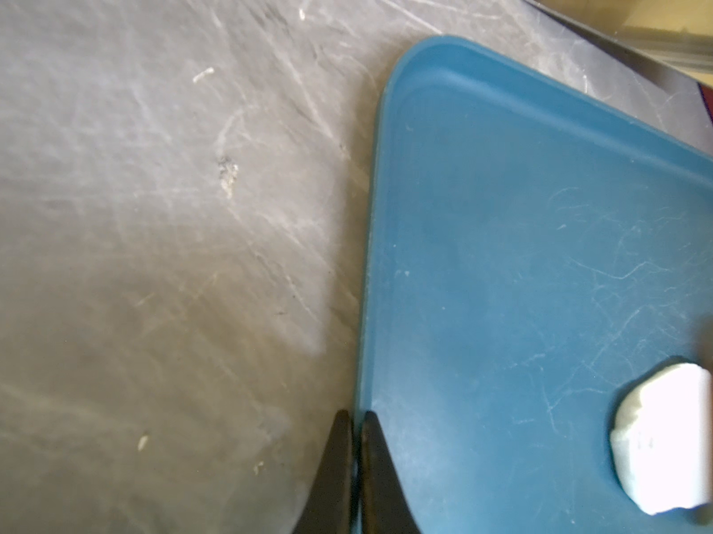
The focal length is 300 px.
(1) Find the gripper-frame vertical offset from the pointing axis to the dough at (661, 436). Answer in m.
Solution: Shift 0.046 metres down.
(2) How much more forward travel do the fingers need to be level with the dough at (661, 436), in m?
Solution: 0.027 metres more.
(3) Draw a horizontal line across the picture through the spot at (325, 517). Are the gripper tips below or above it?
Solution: In the picture, the gripper tips are above the spot at (325, 517).
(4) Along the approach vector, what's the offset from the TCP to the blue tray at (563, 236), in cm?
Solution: 6.4 centimetres along the approach axis.
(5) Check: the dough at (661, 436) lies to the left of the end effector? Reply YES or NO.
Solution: NO
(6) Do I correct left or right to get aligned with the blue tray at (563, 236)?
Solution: I'm going with right.
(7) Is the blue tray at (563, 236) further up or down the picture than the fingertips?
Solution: In the picture, the blue tray at (563, 236) appears further up.
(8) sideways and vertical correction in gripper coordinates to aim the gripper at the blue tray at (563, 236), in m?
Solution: Go 0.097 metres right and 0.035 metres up.
